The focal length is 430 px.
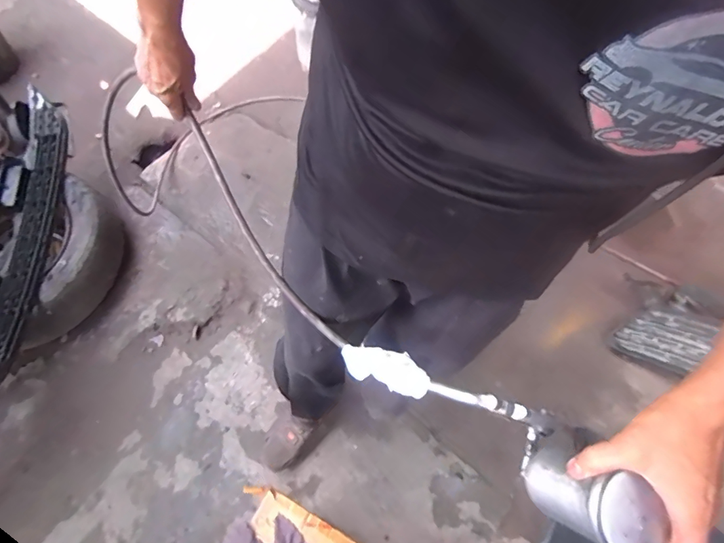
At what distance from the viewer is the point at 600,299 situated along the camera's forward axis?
136.5cm

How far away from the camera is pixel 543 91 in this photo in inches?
8.52

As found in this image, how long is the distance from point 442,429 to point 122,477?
873mm

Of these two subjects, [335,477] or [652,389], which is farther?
[652,389]

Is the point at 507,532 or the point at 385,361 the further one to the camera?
the point at 507,532

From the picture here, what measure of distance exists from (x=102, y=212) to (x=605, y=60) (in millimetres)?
1370

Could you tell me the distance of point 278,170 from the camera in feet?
4.890

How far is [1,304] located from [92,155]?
2.450 ft

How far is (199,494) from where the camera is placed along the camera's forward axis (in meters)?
1.090

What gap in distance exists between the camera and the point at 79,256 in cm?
112.2

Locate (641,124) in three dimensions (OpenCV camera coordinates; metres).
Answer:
(0.127, -0.068, 0.210)

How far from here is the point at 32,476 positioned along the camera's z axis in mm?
1085

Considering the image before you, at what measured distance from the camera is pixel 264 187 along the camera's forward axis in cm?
146.3

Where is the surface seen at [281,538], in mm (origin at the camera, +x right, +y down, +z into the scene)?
(-170, 554, 877)

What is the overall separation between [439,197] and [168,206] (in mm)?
1316

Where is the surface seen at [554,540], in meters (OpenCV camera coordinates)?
(0.441, 0.624, 1.040)

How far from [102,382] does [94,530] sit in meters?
0.373

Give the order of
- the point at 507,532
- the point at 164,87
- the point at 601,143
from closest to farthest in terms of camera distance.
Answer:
the point at 601,143 → the point at 164,87 → the point at 507,532

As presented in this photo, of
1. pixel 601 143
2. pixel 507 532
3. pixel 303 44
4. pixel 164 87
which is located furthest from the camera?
pixel 303 44

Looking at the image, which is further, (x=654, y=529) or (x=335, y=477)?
(x=335, y=477)

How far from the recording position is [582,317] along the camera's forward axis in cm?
135.6

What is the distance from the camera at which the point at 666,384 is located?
4.261 ft

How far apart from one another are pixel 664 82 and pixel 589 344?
1.309 m
